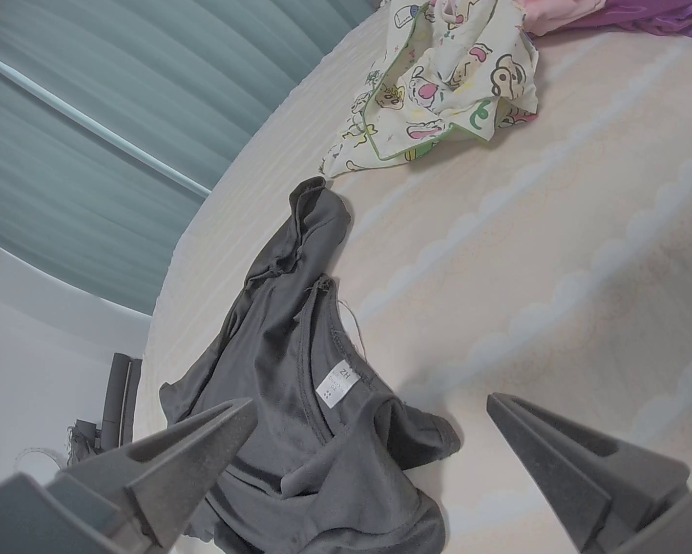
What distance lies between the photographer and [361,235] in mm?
233

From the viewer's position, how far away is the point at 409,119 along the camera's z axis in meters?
0.209

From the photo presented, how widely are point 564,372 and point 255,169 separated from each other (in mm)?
761

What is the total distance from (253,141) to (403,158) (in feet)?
3.111

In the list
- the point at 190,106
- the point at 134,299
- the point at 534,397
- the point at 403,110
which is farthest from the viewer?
the point at 134,299

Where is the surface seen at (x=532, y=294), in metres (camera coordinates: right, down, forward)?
(0.102, 0.010, 0.118)

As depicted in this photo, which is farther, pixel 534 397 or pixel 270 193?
pixel 270 193

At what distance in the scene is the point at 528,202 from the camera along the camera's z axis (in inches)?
5.34

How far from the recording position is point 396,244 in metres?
0.200

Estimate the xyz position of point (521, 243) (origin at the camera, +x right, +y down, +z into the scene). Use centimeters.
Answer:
(10.6, -2.1, 13.1)

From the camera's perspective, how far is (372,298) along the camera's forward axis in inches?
7.73

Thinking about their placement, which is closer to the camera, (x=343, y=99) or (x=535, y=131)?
(x=535, y=131)

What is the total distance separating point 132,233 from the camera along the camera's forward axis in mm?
1538

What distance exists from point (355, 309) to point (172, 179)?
171.3cm

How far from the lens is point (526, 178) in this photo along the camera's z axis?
0.141 m

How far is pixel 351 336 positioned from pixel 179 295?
0.772 m

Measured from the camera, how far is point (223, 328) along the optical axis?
1.087 ft

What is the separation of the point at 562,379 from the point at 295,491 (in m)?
0.194

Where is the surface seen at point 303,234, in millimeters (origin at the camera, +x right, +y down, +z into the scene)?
(-50, -49, 291)

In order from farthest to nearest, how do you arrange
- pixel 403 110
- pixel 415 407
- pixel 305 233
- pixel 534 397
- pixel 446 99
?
pixel 305 233, pixel 403 110, pixel 446 99, pixel 415 407, pixel 534 397

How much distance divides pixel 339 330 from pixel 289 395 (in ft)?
0.240

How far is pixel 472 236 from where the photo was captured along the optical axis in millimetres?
156

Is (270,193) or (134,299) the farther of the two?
(134,299)
